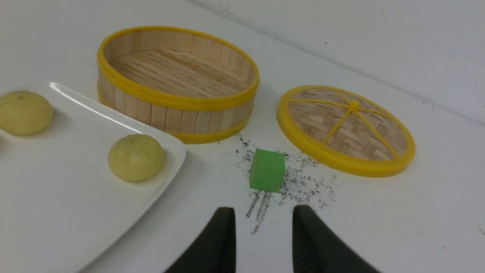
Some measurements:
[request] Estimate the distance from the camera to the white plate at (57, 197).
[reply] 0.330 meters, roughly.
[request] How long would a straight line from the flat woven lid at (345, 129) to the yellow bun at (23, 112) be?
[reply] roughly 0.402 meters
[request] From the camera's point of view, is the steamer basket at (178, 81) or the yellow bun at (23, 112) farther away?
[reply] Probably the steamer basket.
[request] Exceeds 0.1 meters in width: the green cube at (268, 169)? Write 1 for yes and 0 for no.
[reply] 0
